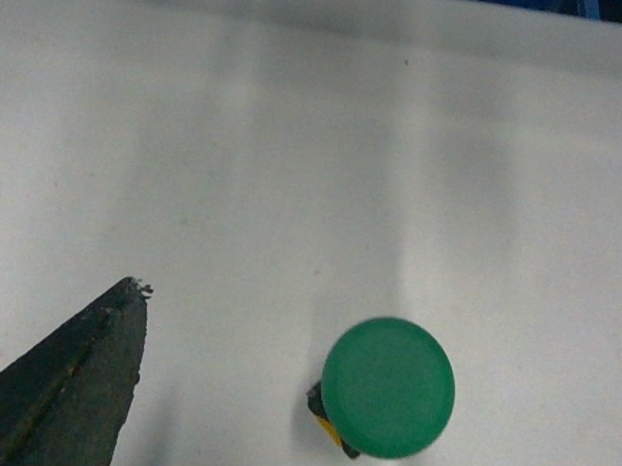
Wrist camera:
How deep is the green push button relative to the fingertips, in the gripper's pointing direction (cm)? 3 centimeters
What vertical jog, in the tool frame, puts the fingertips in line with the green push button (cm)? 6 centimeters down
